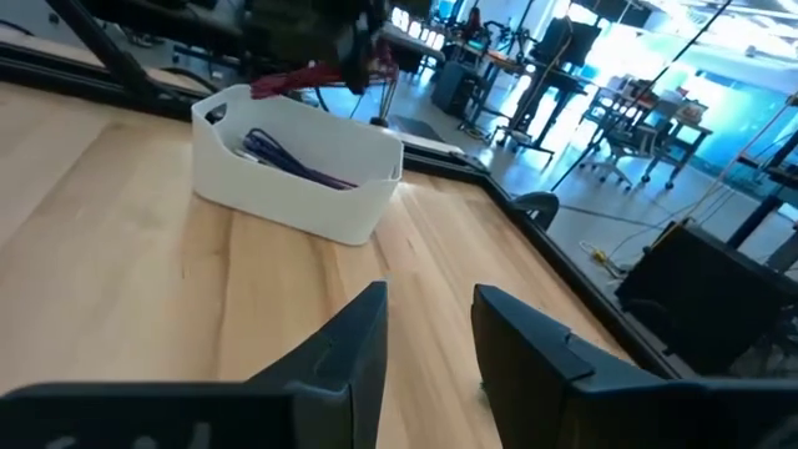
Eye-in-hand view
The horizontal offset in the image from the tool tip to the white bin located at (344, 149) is 7 centimeters to the left.
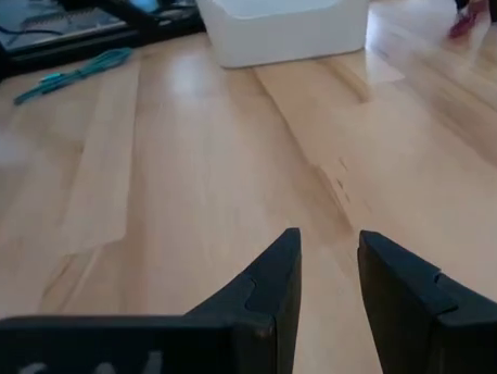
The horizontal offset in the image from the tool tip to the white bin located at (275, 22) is 4 centimeters to the left.
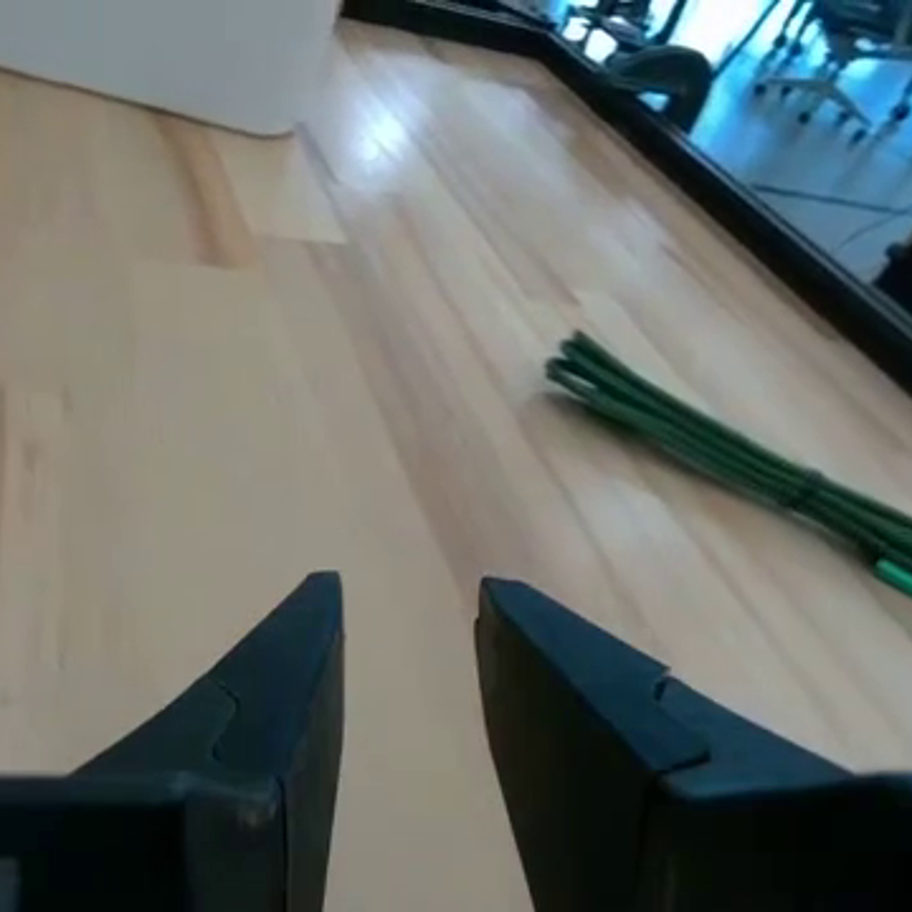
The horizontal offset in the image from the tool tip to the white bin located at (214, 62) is 6 centimeters to the left.
